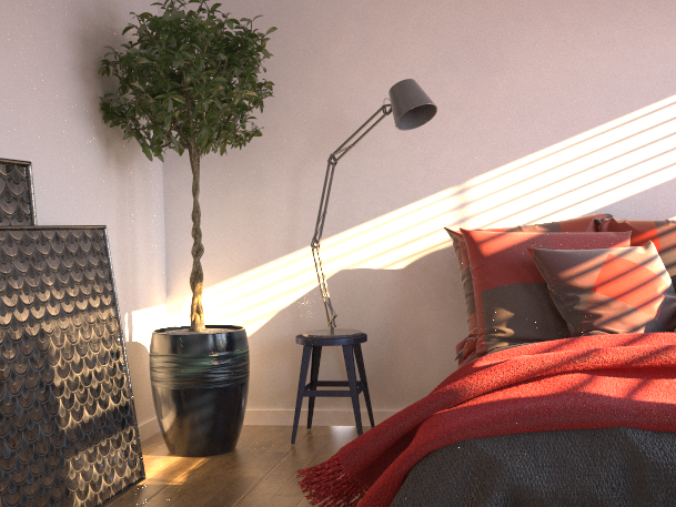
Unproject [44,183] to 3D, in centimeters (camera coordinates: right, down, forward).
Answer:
(-112, -27, 383)

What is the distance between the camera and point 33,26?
378 centimetres

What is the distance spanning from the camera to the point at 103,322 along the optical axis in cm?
382

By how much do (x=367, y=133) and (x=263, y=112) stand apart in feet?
1.76

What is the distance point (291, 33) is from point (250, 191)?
80cm

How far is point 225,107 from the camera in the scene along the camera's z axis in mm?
4272

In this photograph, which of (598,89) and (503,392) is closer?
(503,392)

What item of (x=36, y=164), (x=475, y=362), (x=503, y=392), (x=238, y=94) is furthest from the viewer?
(x=238, y=94)

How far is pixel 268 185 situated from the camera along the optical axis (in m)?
4.92

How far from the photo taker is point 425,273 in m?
4.78

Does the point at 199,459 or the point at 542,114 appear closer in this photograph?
the point at 199,459

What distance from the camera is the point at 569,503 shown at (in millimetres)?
2354

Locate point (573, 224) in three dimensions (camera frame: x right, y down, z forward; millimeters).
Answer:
(1067, -131, 4410)

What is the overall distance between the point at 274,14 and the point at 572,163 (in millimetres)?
1625

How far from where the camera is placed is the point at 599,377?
2.69 meters

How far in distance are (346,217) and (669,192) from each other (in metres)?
1.55

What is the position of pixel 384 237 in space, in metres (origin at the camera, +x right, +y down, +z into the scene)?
(0.23, -0.08, 4.81)

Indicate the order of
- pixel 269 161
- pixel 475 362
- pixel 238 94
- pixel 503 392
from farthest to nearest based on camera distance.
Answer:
pixel 269 161, pixel 238 94, pixel 475 362, pixel 503 392

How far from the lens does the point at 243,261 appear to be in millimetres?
4958

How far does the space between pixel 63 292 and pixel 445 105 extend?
2.09 m

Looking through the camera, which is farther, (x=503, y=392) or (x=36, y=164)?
(x=36, y=164)

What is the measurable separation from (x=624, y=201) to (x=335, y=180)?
54.9 inches

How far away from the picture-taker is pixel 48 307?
3.42m
